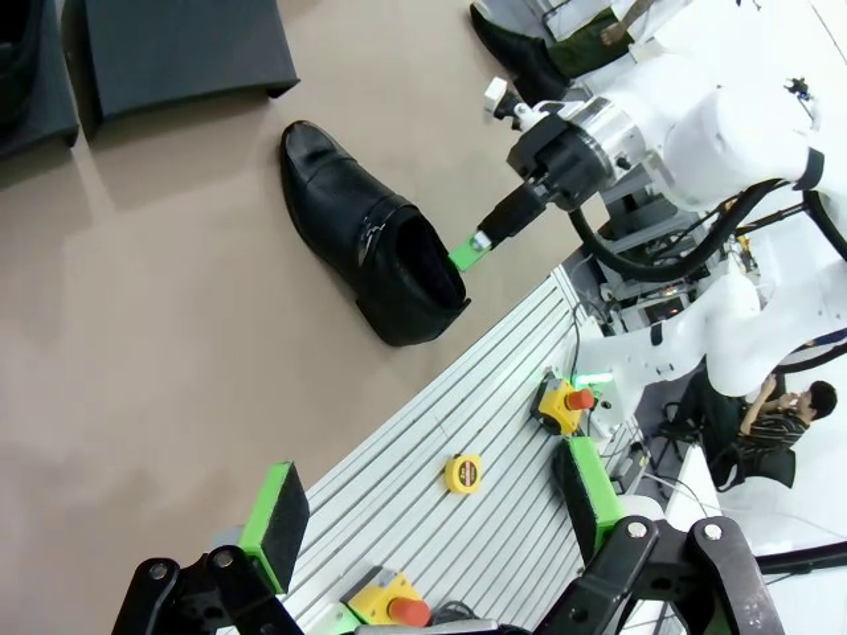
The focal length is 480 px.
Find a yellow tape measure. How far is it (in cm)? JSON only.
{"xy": [462, 471], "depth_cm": 70.3}
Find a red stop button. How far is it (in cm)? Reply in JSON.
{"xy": [579, 398], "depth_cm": 81.8}
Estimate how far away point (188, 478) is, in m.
0.349
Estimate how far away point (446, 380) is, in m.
0.750
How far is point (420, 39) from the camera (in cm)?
71.5
